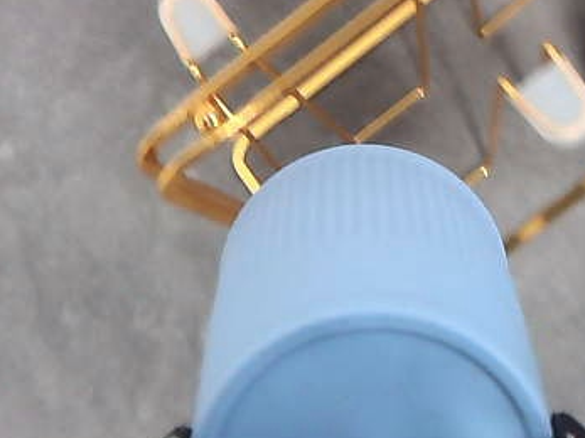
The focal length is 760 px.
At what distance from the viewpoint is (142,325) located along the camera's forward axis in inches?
16.11

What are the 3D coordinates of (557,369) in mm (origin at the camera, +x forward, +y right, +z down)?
(353, 126, 72)

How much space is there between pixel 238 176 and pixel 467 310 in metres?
0.296

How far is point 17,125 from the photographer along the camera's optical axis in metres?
0.443

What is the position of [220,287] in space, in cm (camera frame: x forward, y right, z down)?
(14.3, -1.3, 1.3)

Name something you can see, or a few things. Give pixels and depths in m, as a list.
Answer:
- blue cup (371, 415): 0.113 m

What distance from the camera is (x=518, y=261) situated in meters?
0.364

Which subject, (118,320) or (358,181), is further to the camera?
(118,320)

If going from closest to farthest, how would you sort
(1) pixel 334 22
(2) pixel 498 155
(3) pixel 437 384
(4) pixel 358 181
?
(3) pixel 437 384, (4) pixel 358 181, (2) pixel 498 155, (1) pixel 334 22

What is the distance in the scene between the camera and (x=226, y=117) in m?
0.222

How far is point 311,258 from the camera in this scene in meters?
0.123

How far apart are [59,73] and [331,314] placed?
369mm

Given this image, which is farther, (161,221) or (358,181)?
(161,221)

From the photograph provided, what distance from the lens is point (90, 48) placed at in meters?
0.438

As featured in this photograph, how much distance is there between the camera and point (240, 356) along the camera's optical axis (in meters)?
0.112

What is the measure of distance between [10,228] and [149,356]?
0.106m

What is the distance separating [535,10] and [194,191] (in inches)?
8.51

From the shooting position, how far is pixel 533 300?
0.360 meters
